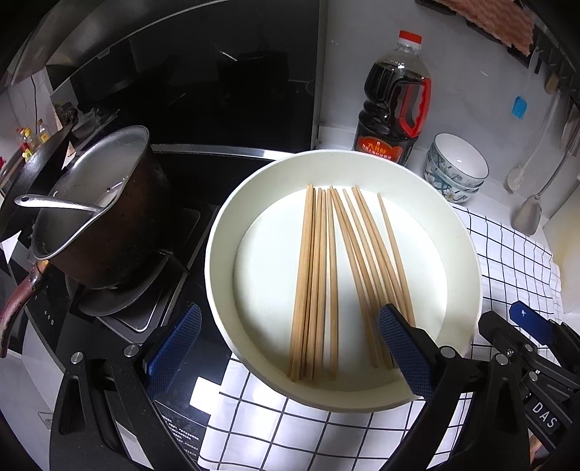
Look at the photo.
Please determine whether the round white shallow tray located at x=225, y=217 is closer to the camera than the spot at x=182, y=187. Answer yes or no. Yes
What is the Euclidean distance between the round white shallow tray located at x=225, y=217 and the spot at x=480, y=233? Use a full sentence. Taking depth into account, the round white shallow tray located at x=225, y=217 and the spot at x=480, y=233 are 41.3 cm apart.
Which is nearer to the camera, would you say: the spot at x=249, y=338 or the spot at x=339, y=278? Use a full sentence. Comparing how far the spot at x=249, y=338 and the spot at x=339, y=278 are from the camera, the nearer is the spot at x=249, y=338.
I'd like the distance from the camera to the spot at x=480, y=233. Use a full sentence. The spot at x=480, y=233 has a depth from the camera of 29.1 cm.
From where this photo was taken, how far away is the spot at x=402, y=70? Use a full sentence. The camera sees the spot at x=402, y=70 at a depth of 19.9 cm.
